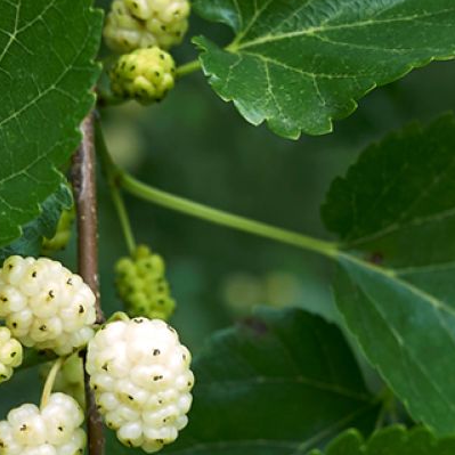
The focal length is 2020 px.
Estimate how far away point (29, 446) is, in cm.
28.2
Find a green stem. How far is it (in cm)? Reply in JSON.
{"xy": [219, 214], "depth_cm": 34.2}
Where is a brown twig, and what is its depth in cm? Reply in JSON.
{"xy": [88, 237], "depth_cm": 30.3}
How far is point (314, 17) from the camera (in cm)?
30.9
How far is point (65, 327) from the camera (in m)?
0.287
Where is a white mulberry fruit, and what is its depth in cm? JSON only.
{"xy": [141, 381], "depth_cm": 27.9}
